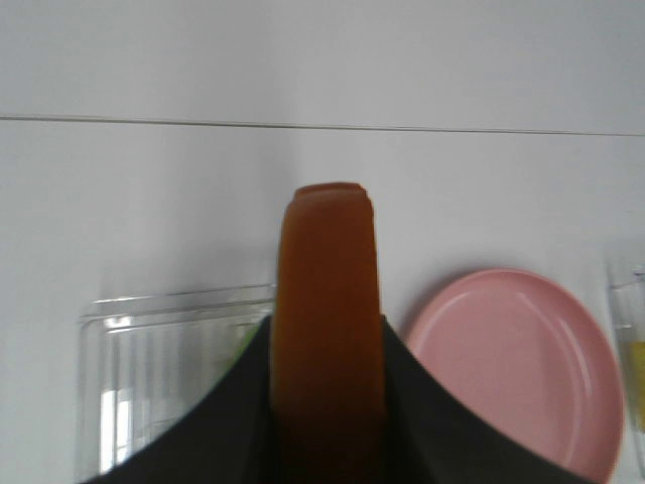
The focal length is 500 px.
Question: Where along the depth axis is the point at (209, 203), counting from the camera in cm? Tell me briefly.
Answer: Its depth is about 40 cm.

Question: Which is farther from the spot the photo was taken from, the point at (640, 49) or the point at (585, 215)? Tell me briefly.
Answer: The point at (640, 49) is more distant.

Question: Give the range difference of the point at (622, 88) relative to the point at (396, 163). In cm, please. Tell me briefly.
Answer: by 10 cm

